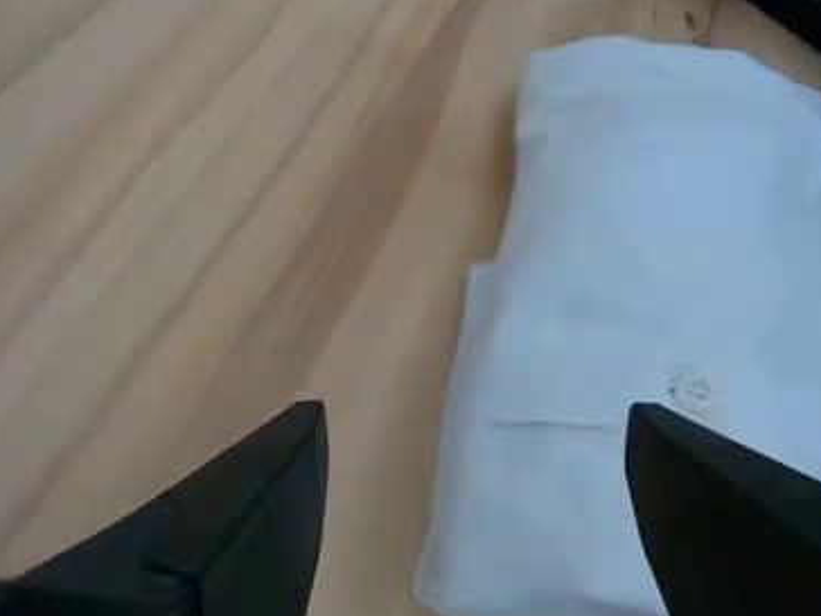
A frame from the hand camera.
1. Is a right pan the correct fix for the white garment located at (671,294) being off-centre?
Yes.
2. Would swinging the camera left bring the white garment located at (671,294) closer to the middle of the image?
No.
